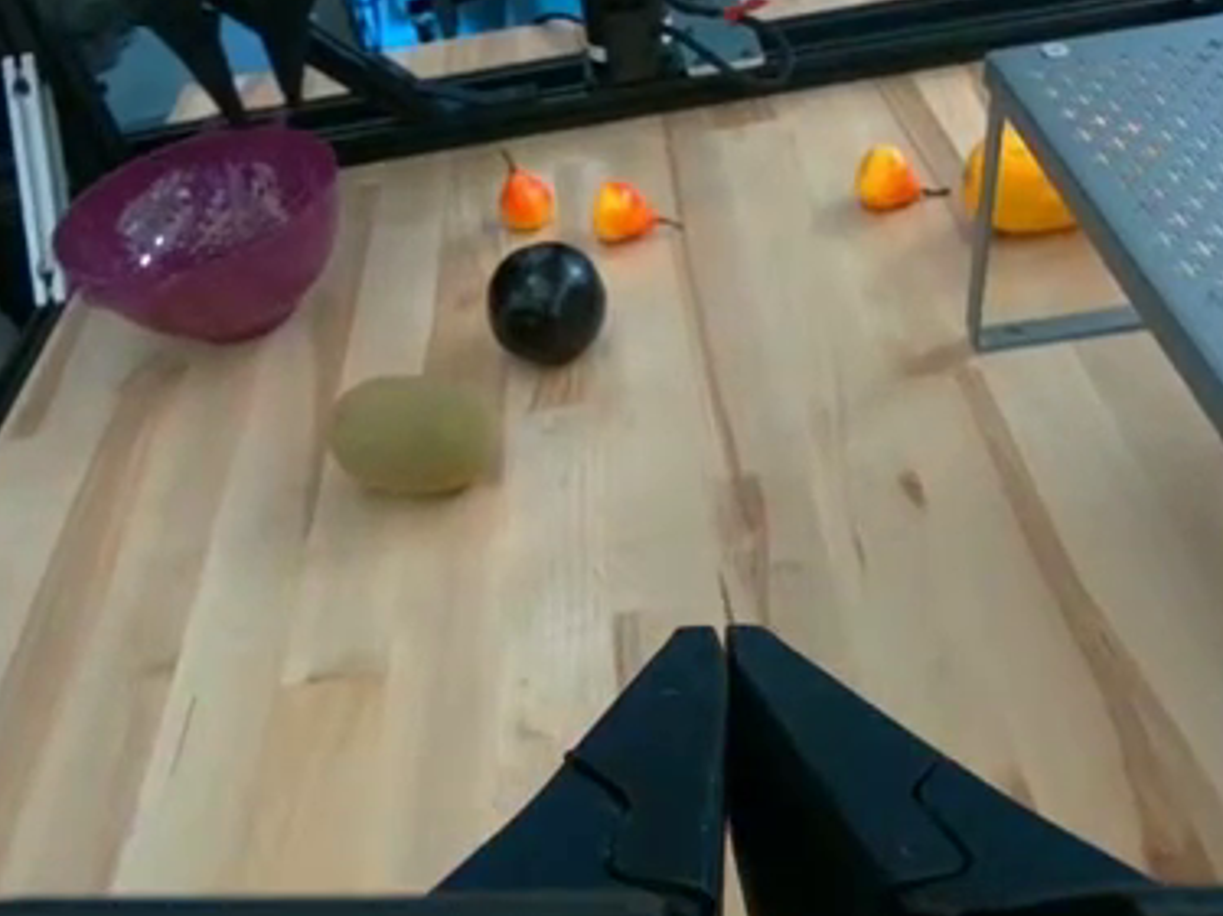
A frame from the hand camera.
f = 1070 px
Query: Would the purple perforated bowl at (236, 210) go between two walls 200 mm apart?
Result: yes
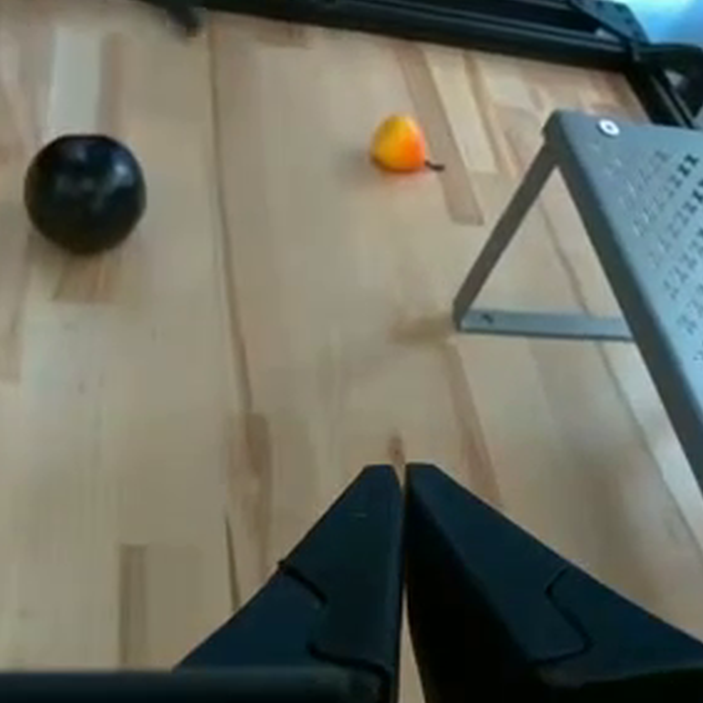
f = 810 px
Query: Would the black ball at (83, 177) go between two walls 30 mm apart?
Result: no
